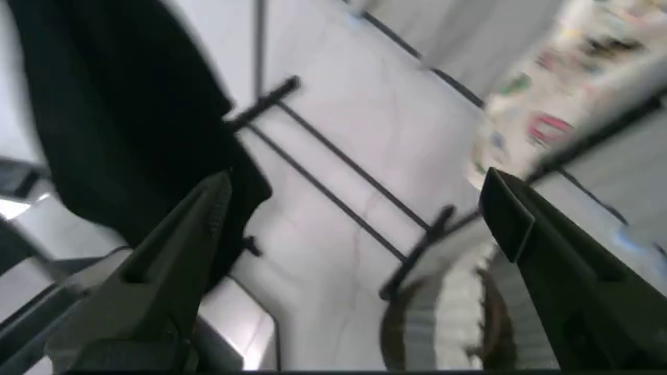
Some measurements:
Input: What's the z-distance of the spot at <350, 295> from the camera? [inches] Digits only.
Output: 38.6
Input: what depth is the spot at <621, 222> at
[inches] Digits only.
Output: 50.9
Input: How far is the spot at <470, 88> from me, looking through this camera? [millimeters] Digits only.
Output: 1379
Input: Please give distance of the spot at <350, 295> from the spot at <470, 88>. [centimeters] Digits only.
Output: 96.8
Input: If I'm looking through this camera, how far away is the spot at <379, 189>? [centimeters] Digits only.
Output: 114.5
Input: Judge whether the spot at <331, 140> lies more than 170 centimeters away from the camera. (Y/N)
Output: N
